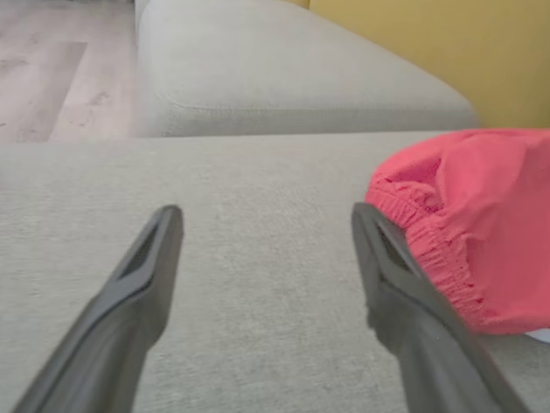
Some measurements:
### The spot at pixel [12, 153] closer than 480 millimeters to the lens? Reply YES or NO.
YES

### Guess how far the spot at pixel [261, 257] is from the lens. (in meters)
About 0.249 meters

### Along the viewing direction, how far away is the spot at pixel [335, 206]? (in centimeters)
About 30.2 centimeters

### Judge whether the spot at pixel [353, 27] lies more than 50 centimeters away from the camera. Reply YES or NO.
YES

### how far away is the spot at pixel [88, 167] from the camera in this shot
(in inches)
About 12.9 inches

